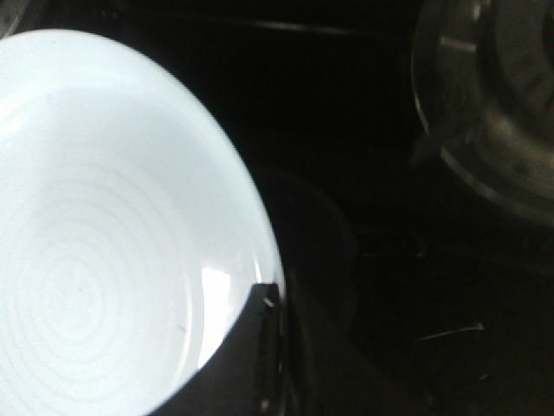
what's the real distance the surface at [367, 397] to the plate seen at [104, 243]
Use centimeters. 10.5 cm.
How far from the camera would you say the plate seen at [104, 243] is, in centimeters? 14.1 cm.
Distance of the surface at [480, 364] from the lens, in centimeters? 20.7 cm.
